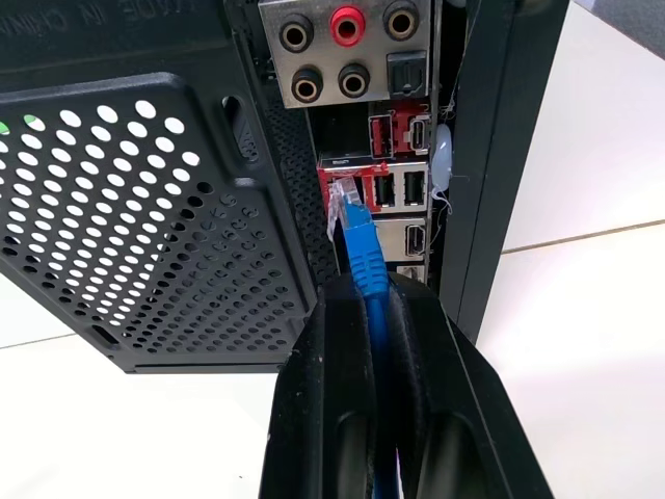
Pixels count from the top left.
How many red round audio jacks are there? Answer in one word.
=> One
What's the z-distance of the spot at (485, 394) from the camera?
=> The camera sees the spot at (485, 394) at a depth of 6.1 centimetres.
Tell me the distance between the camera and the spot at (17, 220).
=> The spot at (17, 220) lies at roughly 13.6 centimetres from the camera.
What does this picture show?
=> A black gripper holds a blue network cable near the ports on the back of a black computer case.
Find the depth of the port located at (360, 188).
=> Measured from the camera, the port located at (360, 188) is 12.8 centimetres away.
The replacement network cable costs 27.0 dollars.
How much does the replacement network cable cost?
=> 27.0 dollars
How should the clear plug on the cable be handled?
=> Gently, without bending its plastic clip.
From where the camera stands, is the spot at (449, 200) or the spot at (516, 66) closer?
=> Between the spot at (449, 200) and the spot at (516, 66), the one that comes first in depth is the spot at (516, 66).
